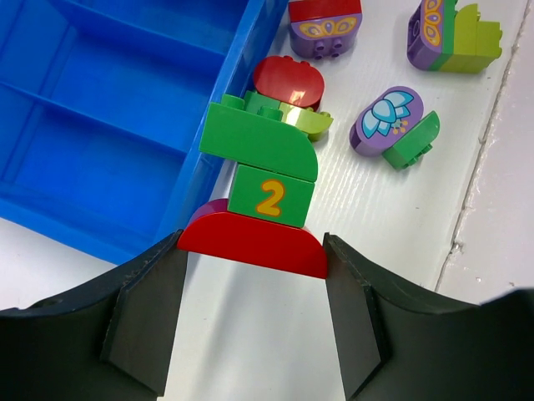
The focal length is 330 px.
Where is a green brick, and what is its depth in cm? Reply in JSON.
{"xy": [254, 185], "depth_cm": 12.6}
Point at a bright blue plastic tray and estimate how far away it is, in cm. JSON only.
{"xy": [110, 83], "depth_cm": 31.7}
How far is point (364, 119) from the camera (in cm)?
27.6
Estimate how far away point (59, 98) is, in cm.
31.7
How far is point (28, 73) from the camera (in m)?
0.290
